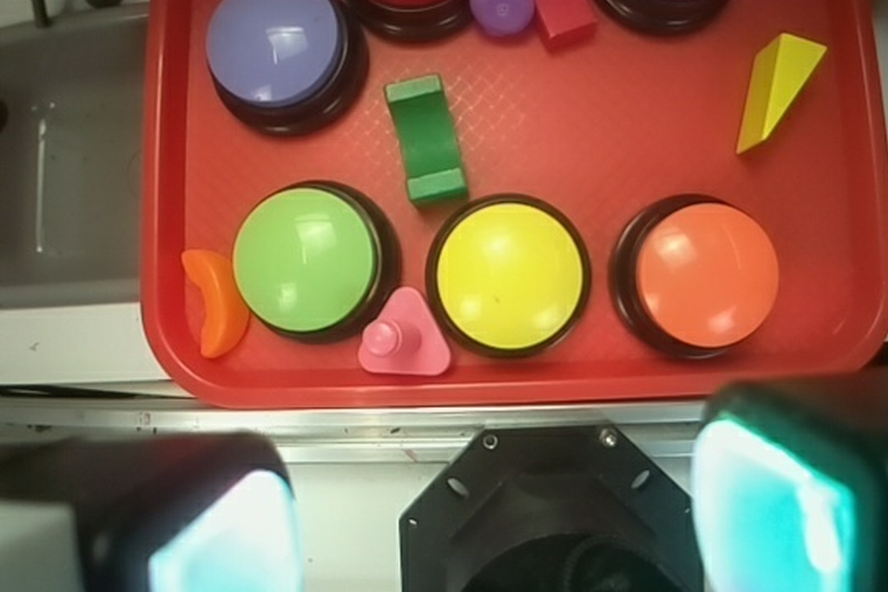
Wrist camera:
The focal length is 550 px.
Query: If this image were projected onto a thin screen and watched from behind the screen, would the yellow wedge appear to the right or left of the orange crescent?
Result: left
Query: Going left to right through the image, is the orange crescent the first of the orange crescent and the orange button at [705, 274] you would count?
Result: yes
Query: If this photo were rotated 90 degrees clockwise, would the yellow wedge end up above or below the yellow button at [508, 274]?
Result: below
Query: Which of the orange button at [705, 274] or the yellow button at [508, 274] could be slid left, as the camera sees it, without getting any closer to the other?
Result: the yellow button
